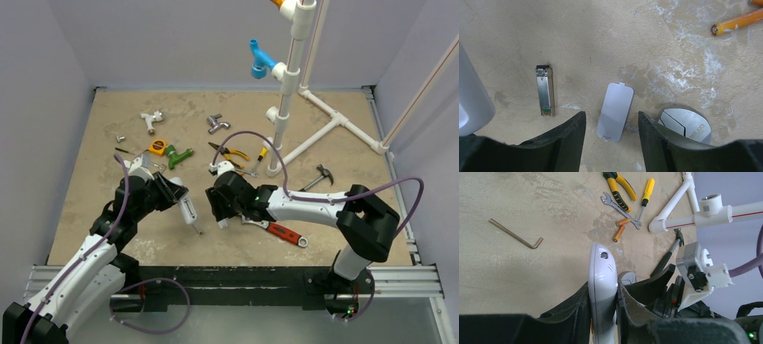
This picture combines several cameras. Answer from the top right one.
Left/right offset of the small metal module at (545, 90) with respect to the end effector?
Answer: 7.3 cm left
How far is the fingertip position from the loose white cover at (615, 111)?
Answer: 1.7 cm
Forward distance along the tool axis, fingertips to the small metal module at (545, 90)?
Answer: 3.1 cm
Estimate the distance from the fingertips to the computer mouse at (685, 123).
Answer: 6.8 cm
